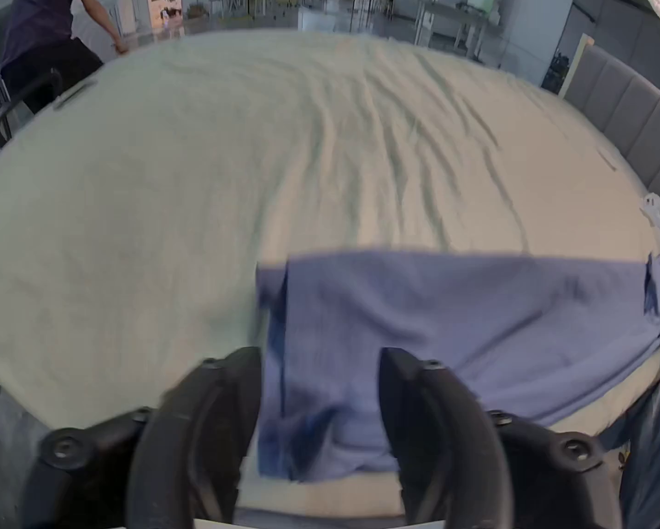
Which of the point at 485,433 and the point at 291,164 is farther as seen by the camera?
the point at 291,164

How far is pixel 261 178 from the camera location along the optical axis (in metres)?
0.23

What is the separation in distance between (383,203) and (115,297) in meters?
0.24

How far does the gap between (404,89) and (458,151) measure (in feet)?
0.65

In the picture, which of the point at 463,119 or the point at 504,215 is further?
the point at 463,119

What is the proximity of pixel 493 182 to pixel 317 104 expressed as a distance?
0.26 meters

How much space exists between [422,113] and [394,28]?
5291 millimetres

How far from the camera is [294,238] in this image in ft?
0.66

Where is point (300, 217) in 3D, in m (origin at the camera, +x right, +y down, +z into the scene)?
(-0.024, -0.039, 0.212)

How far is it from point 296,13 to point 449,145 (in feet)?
19.58

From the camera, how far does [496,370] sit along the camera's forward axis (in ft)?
0.52

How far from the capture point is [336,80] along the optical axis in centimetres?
37.9

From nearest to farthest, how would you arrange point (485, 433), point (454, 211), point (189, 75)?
point (485, 433), point (454, 211), point (189, 75)

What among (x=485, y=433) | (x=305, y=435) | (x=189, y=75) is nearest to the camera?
(x=485, y=433)

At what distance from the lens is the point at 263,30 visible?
66.5 cm

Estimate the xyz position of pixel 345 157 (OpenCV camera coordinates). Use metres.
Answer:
(0.016, -0.110, 0.258)

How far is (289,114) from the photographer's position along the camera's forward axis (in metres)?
0.30

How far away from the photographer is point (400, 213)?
0.23 metres

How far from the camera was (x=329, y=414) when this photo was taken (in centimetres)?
13.4

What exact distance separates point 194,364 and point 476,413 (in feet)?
0.51

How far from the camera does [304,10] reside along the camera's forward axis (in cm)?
384.7

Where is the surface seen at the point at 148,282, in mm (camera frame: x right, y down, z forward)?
(-137, 17, 168)

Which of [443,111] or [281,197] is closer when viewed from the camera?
[281,197]
